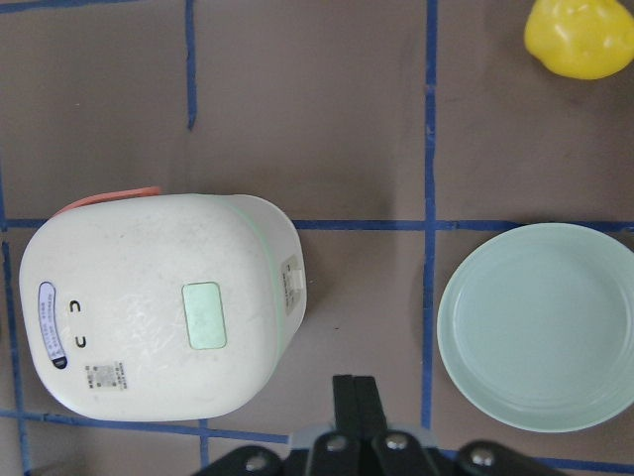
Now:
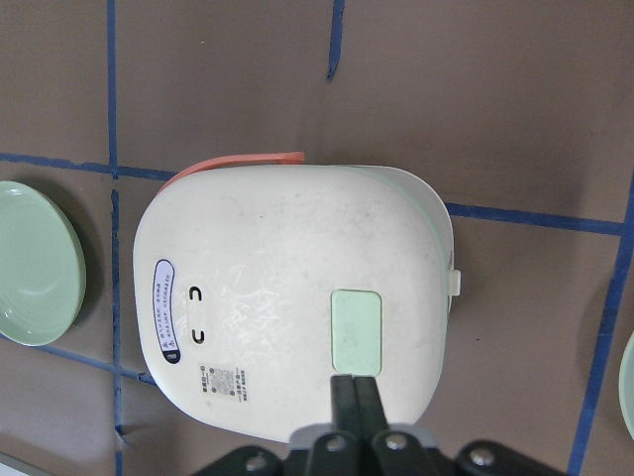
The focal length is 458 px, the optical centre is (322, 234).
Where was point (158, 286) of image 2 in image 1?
[42, 305]
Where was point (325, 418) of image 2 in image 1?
[191, 389]
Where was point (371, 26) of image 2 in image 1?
[220, 85]
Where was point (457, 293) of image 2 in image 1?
[301, 286]
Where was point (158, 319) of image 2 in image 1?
[45, 333]
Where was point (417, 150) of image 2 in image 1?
[268, 180]
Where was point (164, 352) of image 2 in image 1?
[53, 360]
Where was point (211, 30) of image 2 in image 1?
[86, 94]
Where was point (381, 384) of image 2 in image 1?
[229, 352]
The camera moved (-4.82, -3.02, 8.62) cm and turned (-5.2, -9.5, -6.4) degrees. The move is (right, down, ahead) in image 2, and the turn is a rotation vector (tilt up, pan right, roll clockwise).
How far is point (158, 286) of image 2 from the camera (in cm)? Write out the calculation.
In image 1: (42, 305)
Lens distortion: small
Without the rotation = (42, 305) rotated by (5.2, 9.5, 6.4) degrees = (136, 234)
Shift in y = 234 - 286 = -52 px
Pixels from centre = 234 - 234 = 0 px
Depth = (focal length × move down - pixels from centre × move ahead) / shift = (458 × (-3.02) - 0 × 8.62) / (-52) = (-1383.16 - 0) / (-52) = -1383.16 / (-52) = 26.6 cm
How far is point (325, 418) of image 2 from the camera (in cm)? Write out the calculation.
In image 1: (191, 389)
Lens distortion: small
Without the rotation = (191, 389) rotated by (5.2, 9.5, 6.4) degrees = (259, 329)
Shift in y = 329 - 418 = -89 px
Pixels from centre = 329 - 234 = 95 px
Depth = (focal length × move down - pixels from centre × move ahead) / shift = (458 × (-3.02) - 95 × 8.62) / (-89) = (-1383.16 - 818.9) / (-89) = -2202.06 / (-89) = 24.7 cm
